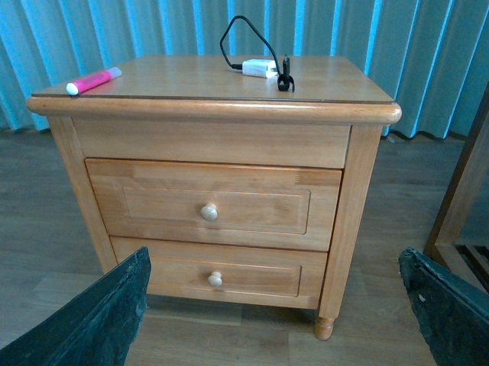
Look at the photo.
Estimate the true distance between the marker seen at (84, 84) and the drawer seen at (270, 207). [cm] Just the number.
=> 31.4
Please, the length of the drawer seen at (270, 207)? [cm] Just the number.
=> 37.0
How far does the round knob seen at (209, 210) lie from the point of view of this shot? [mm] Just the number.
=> 449
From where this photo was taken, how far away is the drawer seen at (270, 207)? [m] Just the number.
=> 0.451
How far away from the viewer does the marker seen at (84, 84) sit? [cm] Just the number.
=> 41.5
